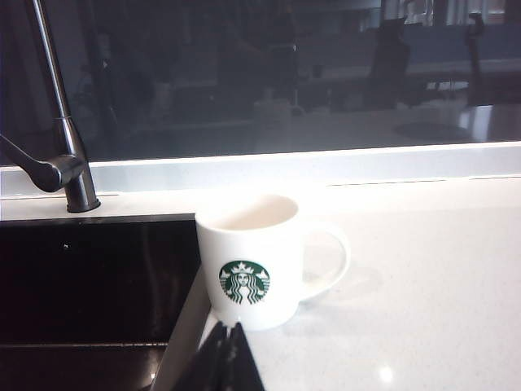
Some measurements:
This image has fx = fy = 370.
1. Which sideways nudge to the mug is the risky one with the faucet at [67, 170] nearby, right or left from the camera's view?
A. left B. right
A
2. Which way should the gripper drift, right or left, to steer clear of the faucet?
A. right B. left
A
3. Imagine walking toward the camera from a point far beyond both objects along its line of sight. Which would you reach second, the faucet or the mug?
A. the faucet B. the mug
B
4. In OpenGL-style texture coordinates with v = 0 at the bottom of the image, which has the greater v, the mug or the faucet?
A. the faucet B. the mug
A
